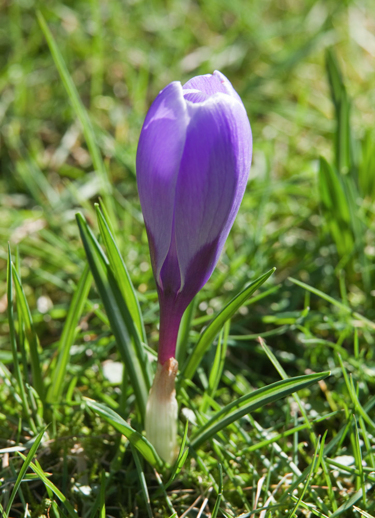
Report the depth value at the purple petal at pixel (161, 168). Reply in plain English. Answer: It's about 20.1 cm away.
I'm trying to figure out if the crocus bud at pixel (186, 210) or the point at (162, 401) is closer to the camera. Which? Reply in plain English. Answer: It looks like the crocus bud at pixel (186, 210) is nearer.
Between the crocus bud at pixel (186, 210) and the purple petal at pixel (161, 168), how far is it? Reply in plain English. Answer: 1.2 cm or so.
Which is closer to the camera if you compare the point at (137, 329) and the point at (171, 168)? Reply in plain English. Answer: That's the point at (171, 168).
